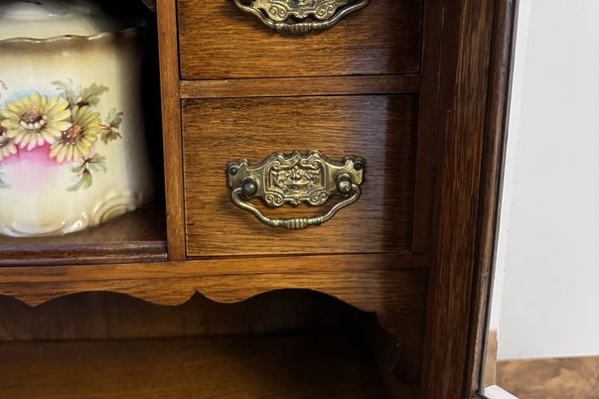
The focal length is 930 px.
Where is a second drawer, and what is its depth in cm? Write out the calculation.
Pixel: (300, 175)
Edge pixels: (185, 179), (413, 167)
Size in pixels = √((413 − 185)² + (179 − 167)²) = 228 px
Actual size ≈ 11.5 cm
Distance = focal length × actual size ÷ size in pixels = 930 × 11.5 ÷ 228 = 46.9 cm
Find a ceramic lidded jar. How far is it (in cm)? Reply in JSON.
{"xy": [50, 110], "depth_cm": 47.6}
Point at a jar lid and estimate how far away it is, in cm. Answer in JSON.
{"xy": [40, 9], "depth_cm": 48.6}
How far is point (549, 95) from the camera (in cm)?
42.8
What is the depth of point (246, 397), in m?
0.597
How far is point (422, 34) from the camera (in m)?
0.454
